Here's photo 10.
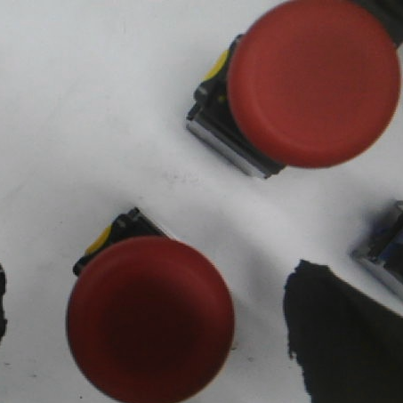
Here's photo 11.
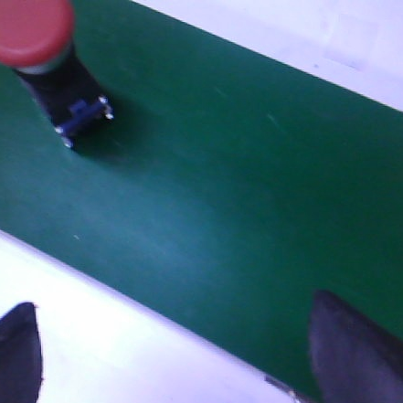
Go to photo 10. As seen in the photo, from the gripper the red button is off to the right.
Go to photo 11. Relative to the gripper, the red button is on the left.
